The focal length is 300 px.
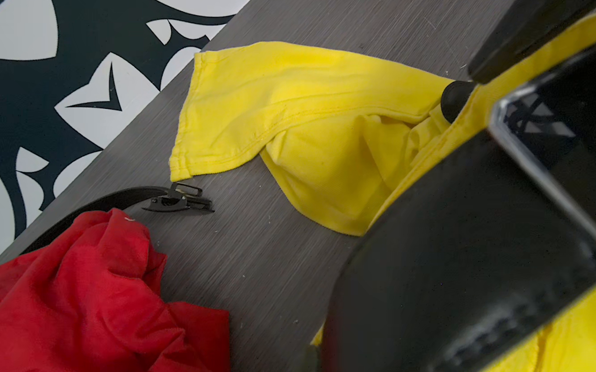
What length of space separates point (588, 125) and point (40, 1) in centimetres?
53.9

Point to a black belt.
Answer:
(444, 262)

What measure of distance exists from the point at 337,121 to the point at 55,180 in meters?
0.447

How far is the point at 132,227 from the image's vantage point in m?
0.280

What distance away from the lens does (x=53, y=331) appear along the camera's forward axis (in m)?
0.210

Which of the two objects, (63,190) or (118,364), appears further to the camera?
(63,190)

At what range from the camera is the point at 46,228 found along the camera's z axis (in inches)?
17.67

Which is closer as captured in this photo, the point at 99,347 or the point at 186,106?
the point at 99,347

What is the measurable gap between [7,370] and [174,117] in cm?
33.5

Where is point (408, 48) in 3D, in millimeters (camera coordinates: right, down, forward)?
(136, -157, 359)

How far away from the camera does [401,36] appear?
0.371 meters

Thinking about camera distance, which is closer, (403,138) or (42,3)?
(403,138)

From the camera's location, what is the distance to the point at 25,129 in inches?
17.12

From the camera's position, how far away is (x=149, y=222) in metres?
0.377

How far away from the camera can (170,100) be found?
0.486 m

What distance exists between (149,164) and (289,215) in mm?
234

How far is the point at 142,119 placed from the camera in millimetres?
489

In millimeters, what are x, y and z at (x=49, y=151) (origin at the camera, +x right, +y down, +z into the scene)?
(-351, -45, 462)
